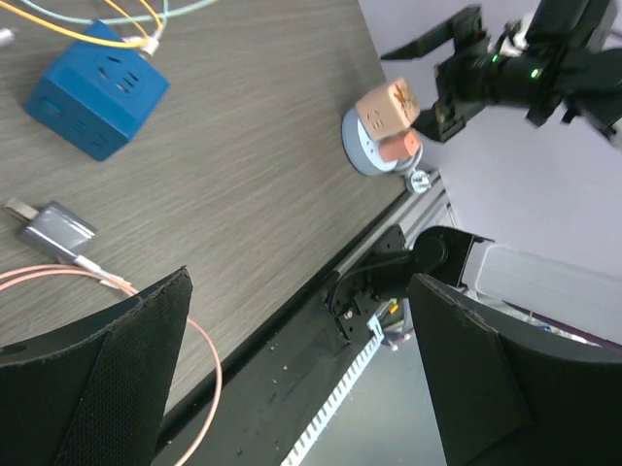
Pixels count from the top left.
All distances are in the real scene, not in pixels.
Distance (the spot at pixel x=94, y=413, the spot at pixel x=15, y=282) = 8.6 inches.
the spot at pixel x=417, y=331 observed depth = 5.5 inches.
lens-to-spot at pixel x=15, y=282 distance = 9.5 inches.
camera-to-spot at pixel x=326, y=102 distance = 20.0 inches.
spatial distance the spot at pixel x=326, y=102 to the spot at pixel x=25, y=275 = 15.3 inches.
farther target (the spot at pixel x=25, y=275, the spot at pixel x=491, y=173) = The spot at pixel x=491, y=173.
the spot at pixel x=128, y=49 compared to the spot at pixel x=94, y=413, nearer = The spot at pixel x=94, y=413.
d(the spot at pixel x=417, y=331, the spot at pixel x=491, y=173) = 24.9 inches.
